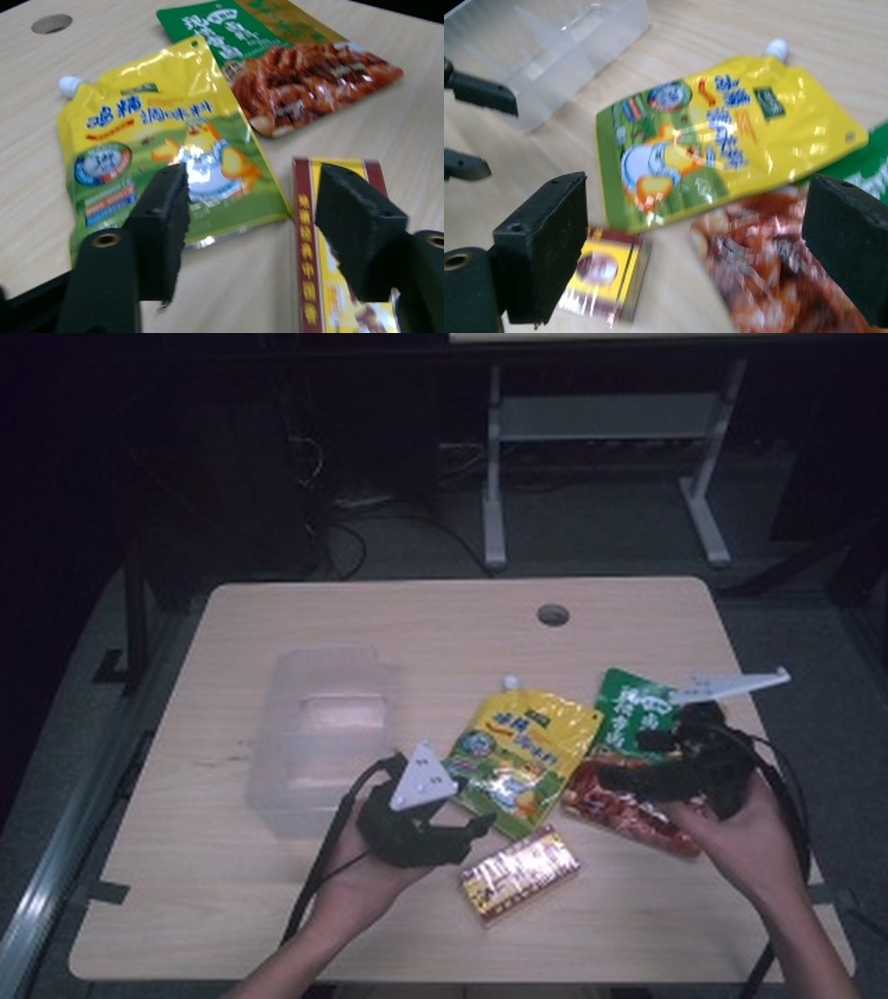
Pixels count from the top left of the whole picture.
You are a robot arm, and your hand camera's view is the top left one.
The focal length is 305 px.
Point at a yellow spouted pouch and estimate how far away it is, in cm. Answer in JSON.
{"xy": [162, 132], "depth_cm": 22.8}
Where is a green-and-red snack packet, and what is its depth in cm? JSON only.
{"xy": [280, 63], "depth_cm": 29.4}
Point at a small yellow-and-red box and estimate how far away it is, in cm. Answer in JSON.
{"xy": [332, 315], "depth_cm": 15.0}
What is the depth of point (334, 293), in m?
0.156
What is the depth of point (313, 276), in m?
0.162
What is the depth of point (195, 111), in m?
0.253
